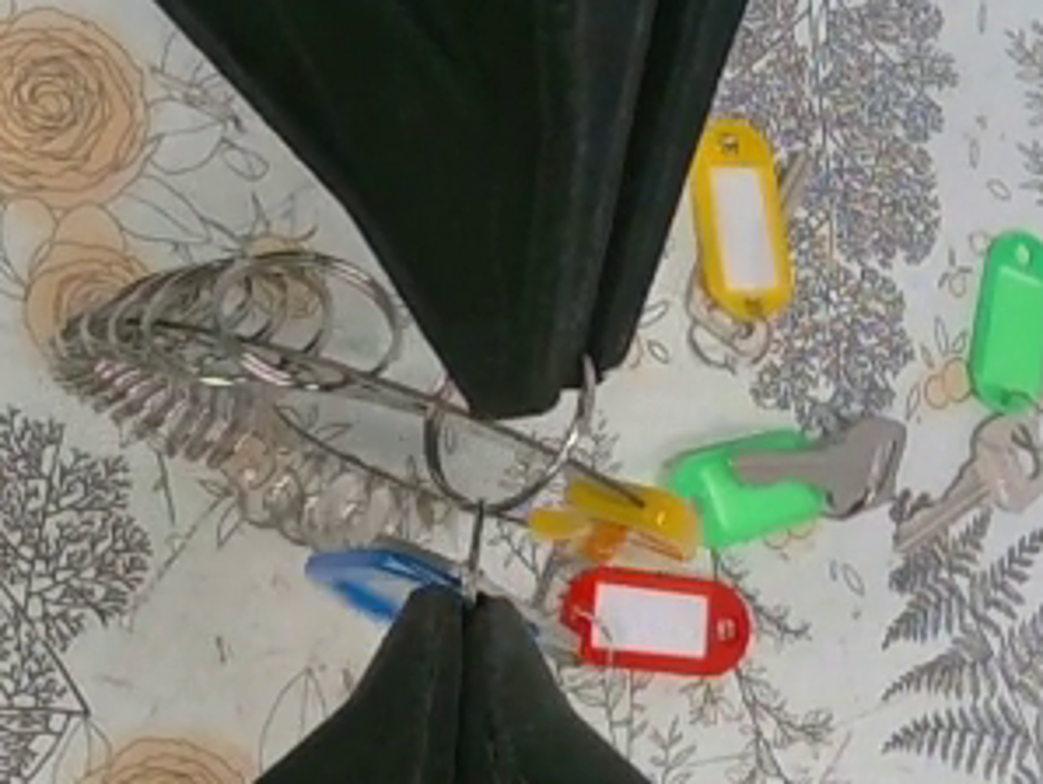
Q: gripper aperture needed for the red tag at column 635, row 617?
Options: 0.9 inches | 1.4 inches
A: 0.9 inches
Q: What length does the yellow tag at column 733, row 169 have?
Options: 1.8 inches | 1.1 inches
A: 1.8 inches
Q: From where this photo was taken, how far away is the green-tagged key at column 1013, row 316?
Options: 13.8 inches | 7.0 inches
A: 13.8 inches
